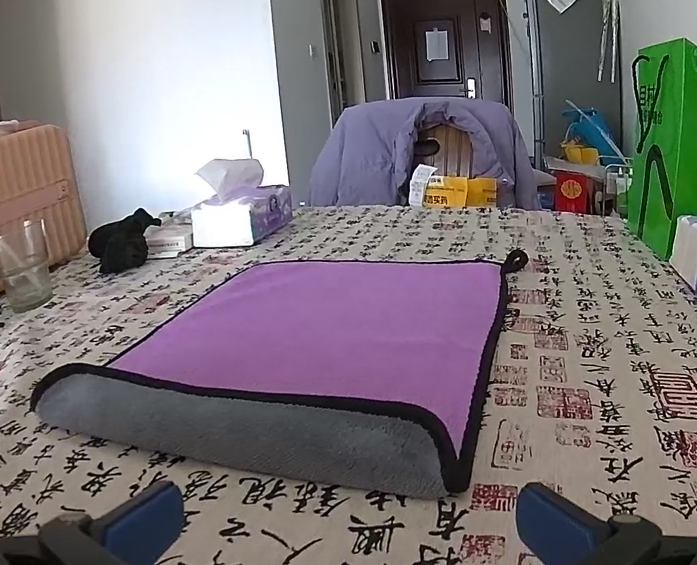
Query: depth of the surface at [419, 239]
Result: 0.65 metres
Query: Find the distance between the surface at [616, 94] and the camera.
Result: 2.67 metres
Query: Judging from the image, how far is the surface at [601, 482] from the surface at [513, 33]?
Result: 4.97 metres
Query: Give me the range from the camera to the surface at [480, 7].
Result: 4.29 metres
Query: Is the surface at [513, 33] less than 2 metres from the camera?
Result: no
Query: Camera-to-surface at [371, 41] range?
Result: 4.44 metres
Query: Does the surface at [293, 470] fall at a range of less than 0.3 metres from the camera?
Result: yes
